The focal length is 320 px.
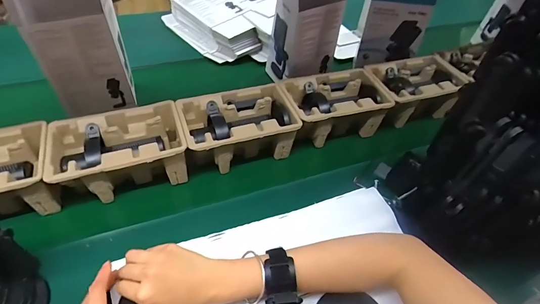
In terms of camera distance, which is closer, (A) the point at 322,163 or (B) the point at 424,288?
(B) the point at 424,288

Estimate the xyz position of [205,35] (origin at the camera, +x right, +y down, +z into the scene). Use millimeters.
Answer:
(-199, -357, 975)

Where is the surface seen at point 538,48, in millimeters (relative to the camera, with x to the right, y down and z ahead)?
(364, -140, 433)

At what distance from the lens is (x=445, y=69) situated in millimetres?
776

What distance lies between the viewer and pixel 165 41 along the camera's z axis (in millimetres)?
1014

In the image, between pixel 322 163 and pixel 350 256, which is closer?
pixel 350 256

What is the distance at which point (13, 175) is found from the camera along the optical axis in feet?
1.725

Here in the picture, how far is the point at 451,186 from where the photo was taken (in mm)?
446

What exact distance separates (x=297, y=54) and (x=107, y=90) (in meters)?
0.444

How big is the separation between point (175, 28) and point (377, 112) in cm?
71.4

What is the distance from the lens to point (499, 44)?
0.479 meters

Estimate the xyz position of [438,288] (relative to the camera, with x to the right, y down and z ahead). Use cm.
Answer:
(17.0, 13.7, 32.1)

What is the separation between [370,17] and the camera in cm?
78.6

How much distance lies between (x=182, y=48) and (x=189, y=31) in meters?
0.074

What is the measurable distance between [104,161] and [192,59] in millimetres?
522

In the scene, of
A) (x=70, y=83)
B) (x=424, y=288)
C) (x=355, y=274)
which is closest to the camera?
(x=424, y=288)

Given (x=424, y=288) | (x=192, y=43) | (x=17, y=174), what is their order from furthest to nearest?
(x=192, y=43) → (x=17, y=174) → (x=424, y=288)

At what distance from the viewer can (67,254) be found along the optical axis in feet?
1.687

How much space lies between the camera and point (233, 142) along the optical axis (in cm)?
60.4

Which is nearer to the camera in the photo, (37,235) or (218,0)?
(37,235)

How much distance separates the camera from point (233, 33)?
910mm

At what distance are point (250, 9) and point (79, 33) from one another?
19.97 inches

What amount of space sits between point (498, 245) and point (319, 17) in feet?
1.850
